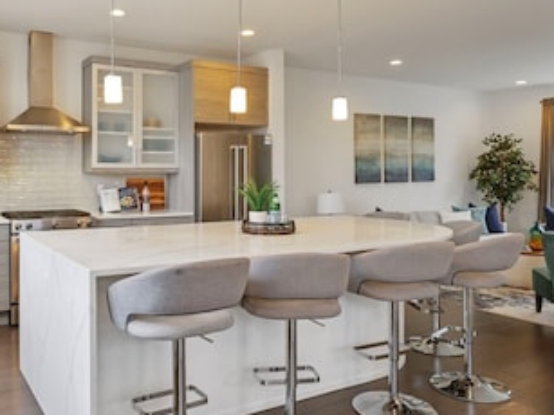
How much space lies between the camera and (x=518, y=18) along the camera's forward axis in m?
5.09

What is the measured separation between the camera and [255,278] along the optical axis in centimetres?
229

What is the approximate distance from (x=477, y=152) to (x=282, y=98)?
4715 mm

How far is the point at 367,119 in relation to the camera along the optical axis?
7858 millimetres

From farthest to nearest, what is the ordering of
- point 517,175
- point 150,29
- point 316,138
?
point 517,175
point 316,138
point 150,29

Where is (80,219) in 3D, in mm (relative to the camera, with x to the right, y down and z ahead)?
(-1741, 105, 4467)

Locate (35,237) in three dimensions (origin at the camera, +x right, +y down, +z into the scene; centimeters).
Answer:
(-136, 17, 280)

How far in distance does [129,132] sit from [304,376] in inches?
124

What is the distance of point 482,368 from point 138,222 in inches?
121

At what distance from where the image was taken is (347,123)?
7.64 metres

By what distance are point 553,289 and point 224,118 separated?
10.8 feet

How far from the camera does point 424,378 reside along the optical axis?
3538 mm

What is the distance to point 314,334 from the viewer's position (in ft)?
10.4

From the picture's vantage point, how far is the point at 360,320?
11.2 ft

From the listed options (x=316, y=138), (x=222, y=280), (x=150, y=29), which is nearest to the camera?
(x=222, y=280)

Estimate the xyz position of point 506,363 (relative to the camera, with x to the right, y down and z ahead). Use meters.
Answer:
(1.50, 1.04, 3.89)

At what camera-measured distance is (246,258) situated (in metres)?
2.09

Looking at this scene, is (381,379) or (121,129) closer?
(381,379)

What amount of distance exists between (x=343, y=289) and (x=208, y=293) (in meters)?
0.69

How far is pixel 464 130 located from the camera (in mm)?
9196

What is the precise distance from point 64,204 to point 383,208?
4788 millimetres

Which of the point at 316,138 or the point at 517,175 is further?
the point at 517,175
